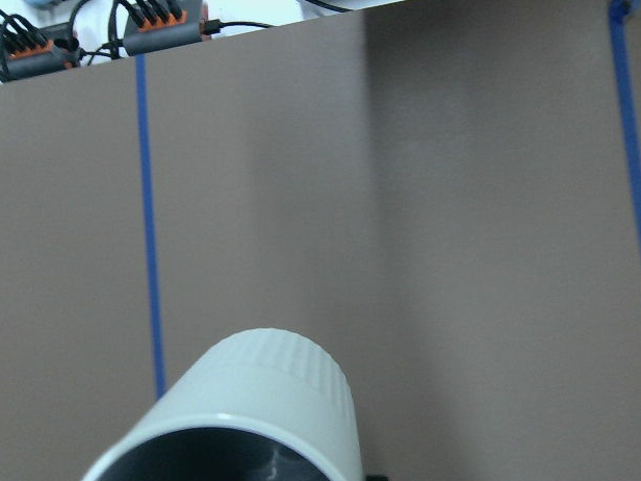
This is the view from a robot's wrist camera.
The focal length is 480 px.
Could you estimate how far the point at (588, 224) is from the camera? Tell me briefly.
The range from the camera to the point at (588, 224) is 14.0 inches.
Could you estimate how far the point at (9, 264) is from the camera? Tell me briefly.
The range from the camera to the point at (9, 264) is 18.5 inches.
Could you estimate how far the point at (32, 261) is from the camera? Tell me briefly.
The range from the camera to the point at (32, 261) is 18.3 inches.
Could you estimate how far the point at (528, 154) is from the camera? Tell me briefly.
The range from the camera to the point at (528, 154) is 14.4 inches.
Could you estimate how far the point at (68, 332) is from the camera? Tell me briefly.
The range from the camera to the point at (68, 332) is 17.8 inches.
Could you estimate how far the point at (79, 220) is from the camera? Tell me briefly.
The range from the camera to the point at (79, 220) is 17.9 inches.
